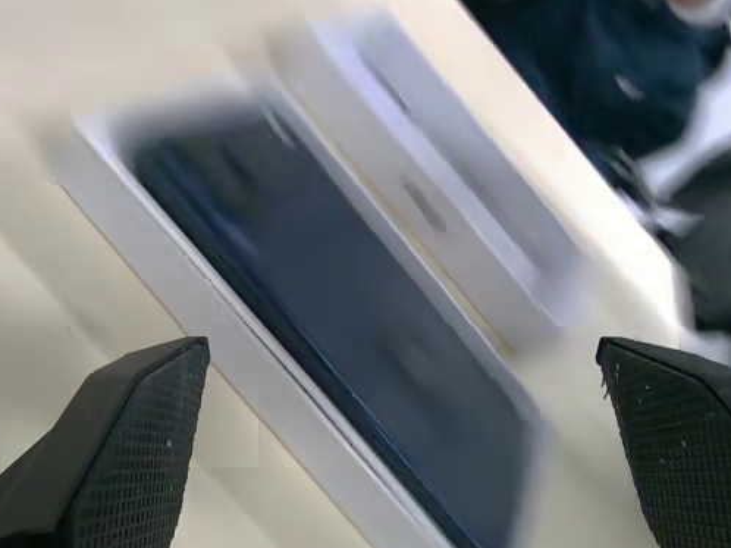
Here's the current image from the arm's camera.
Give me the range from the camera to the spot at (313, 147).

21 cm

camera to the spot at (405, 47) distance pls

31 cm

Is the spot at (399, 94) less than 40 cm away from where the picture was taken? (Y/N)

Y

The spot at (288, 460) — depth?

16 cm

